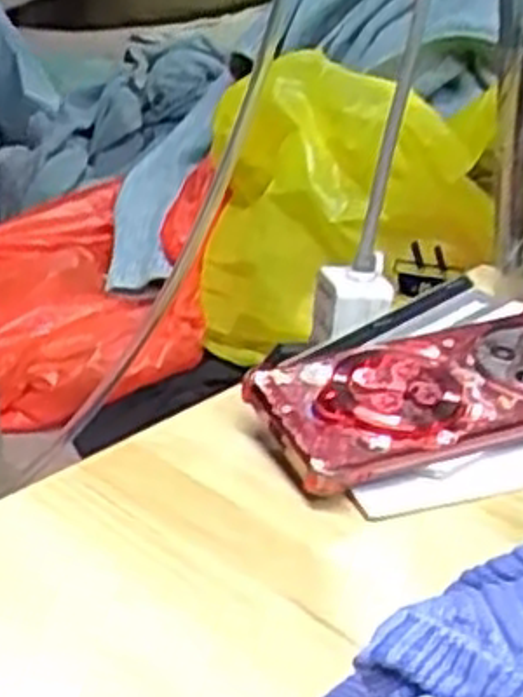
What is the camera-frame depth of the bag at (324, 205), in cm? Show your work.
Edge pixels: (305, 50), (305, 341)
Physical size across the view ~ 21.5 cm
Size in the image = 341 - 50 = 291 px
Focal length ~ 1120 px
Depth = focal length * physical size / size in the image = 1120 * 21.5 / 291 = 82.7 cm
